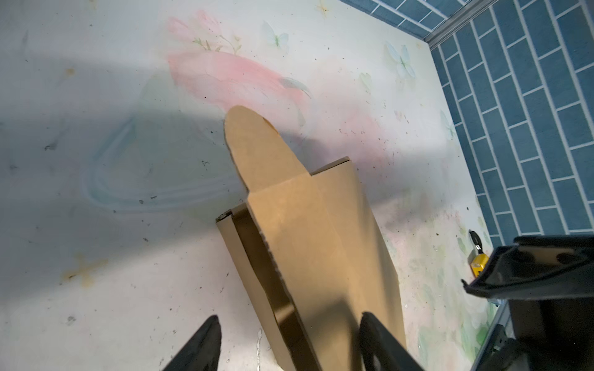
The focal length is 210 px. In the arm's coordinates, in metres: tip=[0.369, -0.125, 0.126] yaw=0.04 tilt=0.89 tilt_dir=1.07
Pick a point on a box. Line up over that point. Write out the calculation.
Box: at (304, 241)
Spot straight below the gripper: (287, 323)
Error right in the image ~ -0.001 m
Error up in the image ~ 0.032 m
Image right, in the arm's axes = (cos(yaw), sin(yaw)) = (cos(0.04), sin(0.04)) = (0.999, 0.040)
Image up, in the arm's axes = (-sin(yaw), cos(yaw)) = (-0.040, 0.999)
Move = error right * image right + error up * image up = -0.001 * (0.999, 0.040) + 0.032 * (-0.040, 0.999) = (-0.002, 0.032) m
New position = tip + move = (0.369, -0.125) + (-0.002, 0.032) = (0.367, -0.093) m
Distance to move = sqrt((-0.002)**2 + 0.032**2) = 0.032 m
Lined up before moving (within 0.02 m)? 0.032 >= 0.02, so no
